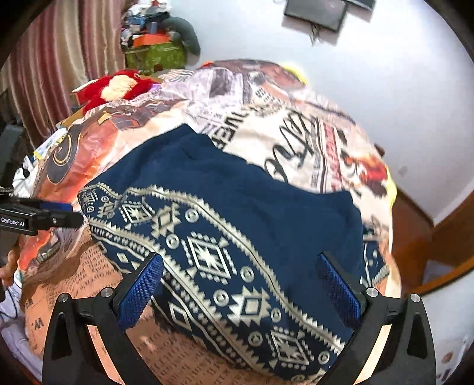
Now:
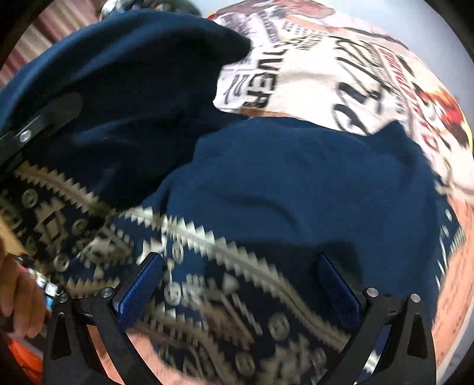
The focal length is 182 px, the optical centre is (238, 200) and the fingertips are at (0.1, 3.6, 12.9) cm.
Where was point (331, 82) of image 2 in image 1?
[270, 143]
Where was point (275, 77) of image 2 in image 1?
[233, 132]
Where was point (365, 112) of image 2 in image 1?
[288, 166]
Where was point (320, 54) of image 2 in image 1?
[270, 122]
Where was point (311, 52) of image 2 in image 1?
[265, 119]
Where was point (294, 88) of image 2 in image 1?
[243, 142]
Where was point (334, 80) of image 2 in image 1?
[272, 142]
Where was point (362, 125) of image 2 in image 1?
[284, 174]
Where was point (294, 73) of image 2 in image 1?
[248, 132]
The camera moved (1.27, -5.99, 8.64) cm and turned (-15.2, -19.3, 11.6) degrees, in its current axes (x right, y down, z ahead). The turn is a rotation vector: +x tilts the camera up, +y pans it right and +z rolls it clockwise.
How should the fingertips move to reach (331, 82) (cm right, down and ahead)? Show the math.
Match in image 1: (270, 143)
Lens distortion: too large to triangulate
Estimated depth ~ 17.4 cm
Right of the camera ~ 11.9 cm
Down from the camera ~ -15.0 cm
From the fingertips = (right, down, depth) - fingertips = (11.9, -15.0, 17.4) - (0.1, 3.6, 12.9) = (11.8, -18.6, 4.5) cm
Is that point where the fingertips would close? no
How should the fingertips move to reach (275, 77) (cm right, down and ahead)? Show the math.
Match in image 1: (233, 132)
Lens distortion: too large to triangulate
Estimated depth ~ 20.7 cm
Right of the camera ~ 5.0 cm
Down from the camera ~ -17.0 cm
From the fingertips = (right, down, depth) - fingertips = (5.0, -17.0, 20.7) - (0.1, 3.6, 12.9) = (4.9, -20.6, 7.8) cm
Is that point where the fingertips would close? no
